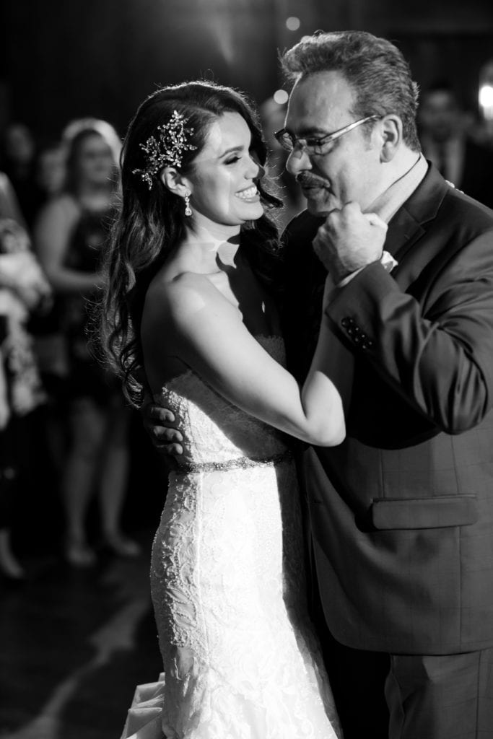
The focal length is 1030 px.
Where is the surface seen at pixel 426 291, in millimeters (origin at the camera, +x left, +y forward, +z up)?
(-350, 2006, 152)

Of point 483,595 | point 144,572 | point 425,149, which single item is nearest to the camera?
point 483,595

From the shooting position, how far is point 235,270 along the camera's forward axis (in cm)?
245

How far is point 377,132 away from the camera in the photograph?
2170mm

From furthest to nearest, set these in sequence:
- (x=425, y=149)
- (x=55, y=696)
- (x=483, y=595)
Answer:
(x=425, y=149)
(x=55, y=696)
(x=483, y=595)

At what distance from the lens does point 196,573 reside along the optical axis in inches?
91.1

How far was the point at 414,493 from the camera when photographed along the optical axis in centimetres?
206

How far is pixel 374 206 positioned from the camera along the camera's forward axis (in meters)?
2.21

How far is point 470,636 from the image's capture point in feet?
6.81

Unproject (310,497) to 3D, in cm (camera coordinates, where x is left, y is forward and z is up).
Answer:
(-14, 224, -28)

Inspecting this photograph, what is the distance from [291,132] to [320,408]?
0.62 m

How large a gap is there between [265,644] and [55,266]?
10.1ft

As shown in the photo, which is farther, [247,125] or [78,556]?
[78,556]

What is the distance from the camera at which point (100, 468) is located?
5379 millimetres

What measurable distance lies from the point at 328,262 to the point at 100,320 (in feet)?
2.57

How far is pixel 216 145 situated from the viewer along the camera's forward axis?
7.62 ft

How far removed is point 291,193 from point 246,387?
3190 millimetres

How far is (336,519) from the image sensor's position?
2.16m

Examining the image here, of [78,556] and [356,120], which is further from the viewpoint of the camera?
[78,556]

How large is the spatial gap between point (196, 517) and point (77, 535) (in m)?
3.00

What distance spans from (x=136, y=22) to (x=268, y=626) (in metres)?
6.26

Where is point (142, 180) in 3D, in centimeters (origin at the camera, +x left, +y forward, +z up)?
(24, 242, 44)
